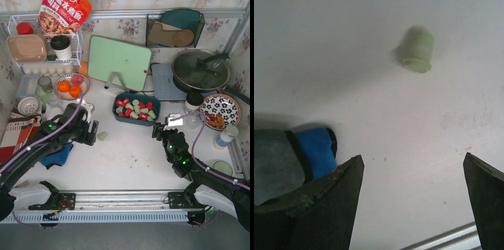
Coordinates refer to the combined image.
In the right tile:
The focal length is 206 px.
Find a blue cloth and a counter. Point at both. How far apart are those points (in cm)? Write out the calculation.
Blue cloth: at (315, 150), depth: about 26.2 cm
Counter: at (483, 94), depth: about 28.1 cm
Offset in the image plane: about 23.4 cm
Depth offset = 28.1 - 26.2 = 1.9 cm
Total distance = sqrt(offset in the image plane^2 + depth offset^2) = sqrt(23.4^2 + 1.9^2) = 23.5 cm
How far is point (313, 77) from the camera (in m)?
0.273
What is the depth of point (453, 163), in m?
0.302
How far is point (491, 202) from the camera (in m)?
0.098
